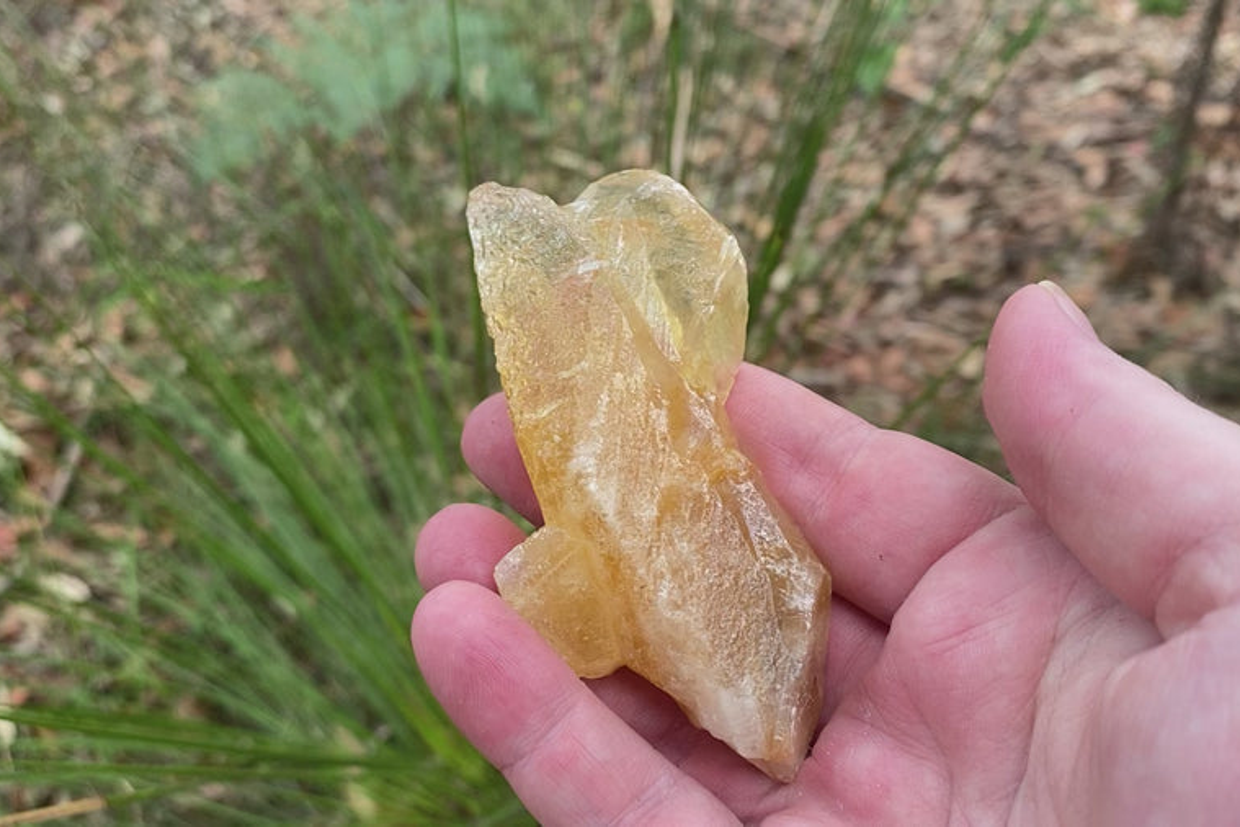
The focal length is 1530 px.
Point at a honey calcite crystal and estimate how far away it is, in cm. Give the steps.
Location: (649, 460)
Edge pixels: (551, 200), (762, 768)
Size in pixels = √((762 - 551)² + (768 - 200)²) = 606 px
True size ≈ 8.6 cm
Depth = focal length · true size / size in pixels = 1530 · 8.6 / 606 = 21.7 cm
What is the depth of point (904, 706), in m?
0.214
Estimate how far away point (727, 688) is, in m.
0.208
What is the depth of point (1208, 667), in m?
0.176
